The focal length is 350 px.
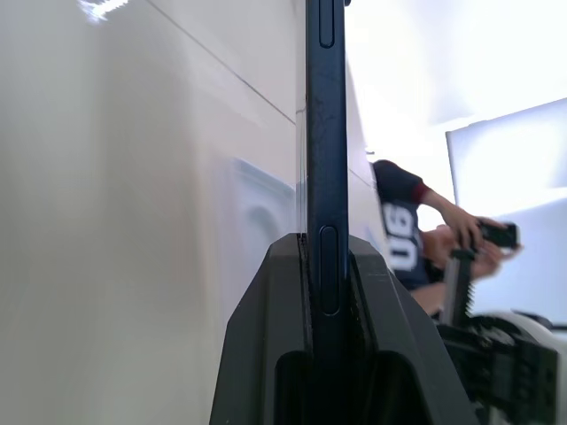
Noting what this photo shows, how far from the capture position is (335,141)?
7.4cm

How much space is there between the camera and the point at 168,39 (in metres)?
0.226

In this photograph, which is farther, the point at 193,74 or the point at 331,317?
the point at 193,74

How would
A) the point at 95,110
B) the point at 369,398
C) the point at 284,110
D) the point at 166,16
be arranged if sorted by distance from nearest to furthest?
the point at 369,398, the point at 95,110, the point at 166,16, the point at 284,110

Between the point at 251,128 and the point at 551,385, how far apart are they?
253 millimetres

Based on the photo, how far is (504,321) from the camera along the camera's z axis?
0.560ft

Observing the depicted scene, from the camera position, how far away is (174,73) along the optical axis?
223 millimetres

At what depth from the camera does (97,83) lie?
0.543 feet

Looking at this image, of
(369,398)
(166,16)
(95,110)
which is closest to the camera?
(369,398)

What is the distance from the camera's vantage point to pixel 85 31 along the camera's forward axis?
6.56 inches

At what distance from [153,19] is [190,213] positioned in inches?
4.94

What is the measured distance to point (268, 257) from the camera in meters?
0.081

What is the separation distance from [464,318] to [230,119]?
0.207 meters

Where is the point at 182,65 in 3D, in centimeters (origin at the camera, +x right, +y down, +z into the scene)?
(-6.8, -9.9, 23.2)

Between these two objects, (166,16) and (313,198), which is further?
(166,16)

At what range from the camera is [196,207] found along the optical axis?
0.685 feet

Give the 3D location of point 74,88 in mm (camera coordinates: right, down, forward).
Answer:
(-93, -56, 153)

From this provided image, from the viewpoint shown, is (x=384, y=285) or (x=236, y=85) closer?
(x=384, y=285)

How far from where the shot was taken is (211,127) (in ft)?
0.799

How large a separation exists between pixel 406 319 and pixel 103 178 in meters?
0.143

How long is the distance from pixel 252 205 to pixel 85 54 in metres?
0.143

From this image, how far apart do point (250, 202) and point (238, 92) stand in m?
0.101

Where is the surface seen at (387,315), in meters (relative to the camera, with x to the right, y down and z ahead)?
(0.018, 0.018, 0.062)
